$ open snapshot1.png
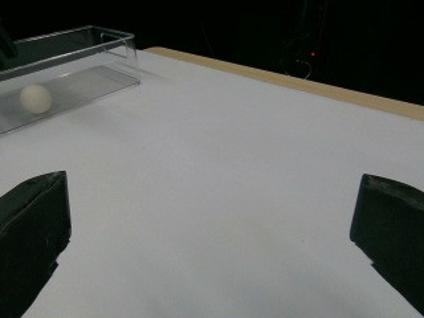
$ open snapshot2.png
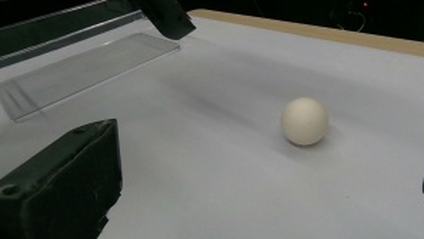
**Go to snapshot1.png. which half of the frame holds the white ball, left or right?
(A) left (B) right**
A

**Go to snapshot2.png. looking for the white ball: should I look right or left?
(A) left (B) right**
B

